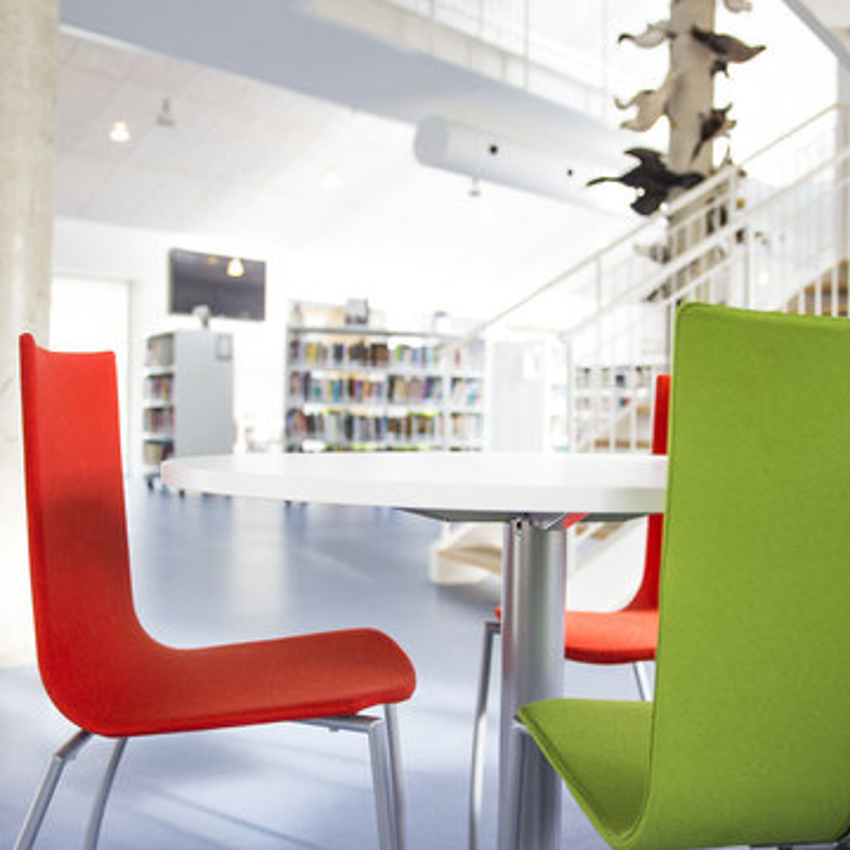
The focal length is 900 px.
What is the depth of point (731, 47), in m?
3.55
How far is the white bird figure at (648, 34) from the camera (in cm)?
363.3
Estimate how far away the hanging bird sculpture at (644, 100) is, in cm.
364.3
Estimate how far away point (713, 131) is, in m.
3.64
